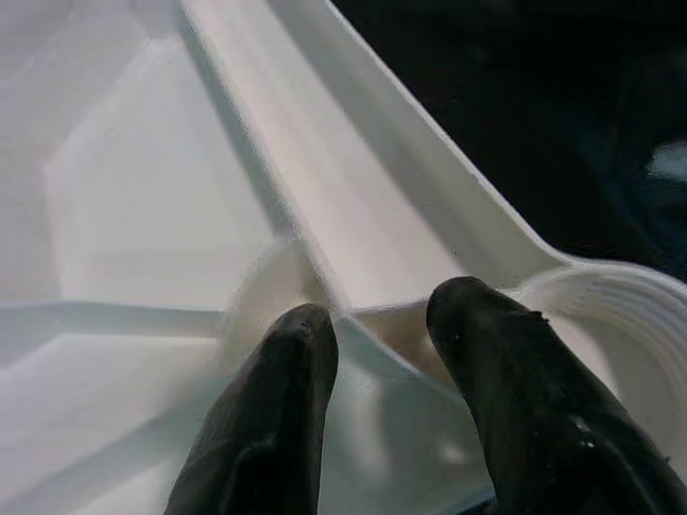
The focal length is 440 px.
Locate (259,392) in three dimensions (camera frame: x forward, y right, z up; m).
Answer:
(0.066, -0.013, -0.019)

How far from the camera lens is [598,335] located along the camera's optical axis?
10.8cm

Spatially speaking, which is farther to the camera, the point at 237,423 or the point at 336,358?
the point at 336,358

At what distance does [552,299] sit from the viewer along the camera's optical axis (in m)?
0.108

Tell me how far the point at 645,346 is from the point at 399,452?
6.4 centimetres

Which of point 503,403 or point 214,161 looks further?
point 214,161

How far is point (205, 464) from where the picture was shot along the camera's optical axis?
5.8 cm

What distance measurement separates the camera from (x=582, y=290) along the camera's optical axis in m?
0.104

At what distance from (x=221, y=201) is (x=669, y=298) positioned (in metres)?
0.144

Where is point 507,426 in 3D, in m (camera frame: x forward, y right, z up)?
(0.066, 0.024, -0.024)

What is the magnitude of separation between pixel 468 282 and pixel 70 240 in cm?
16.5

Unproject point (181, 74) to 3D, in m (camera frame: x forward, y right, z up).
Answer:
(0.213, -0.083, 0.094)

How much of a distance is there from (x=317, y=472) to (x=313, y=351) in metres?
0.020

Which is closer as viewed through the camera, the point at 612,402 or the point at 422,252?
the point at 612,402

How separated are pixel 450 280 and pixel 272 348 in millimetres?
46

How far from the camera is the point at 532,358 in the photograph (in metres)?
0.066

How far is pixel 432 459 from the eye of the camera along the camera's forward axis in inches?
4.22

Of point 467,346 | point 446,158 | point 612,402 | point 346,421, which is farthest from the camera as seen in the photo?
point 446,158

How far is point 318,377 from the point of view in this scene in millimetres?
78

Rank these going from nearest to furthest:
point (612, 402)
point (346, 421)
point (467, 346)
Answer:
1. point (612, 402)
2. point (467, 346)
3. point (346, 421)

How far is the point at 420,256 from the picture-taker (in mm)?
140

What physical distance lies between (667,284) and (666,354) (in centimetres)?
1.7

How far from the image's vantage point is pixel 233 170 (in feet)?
0.579
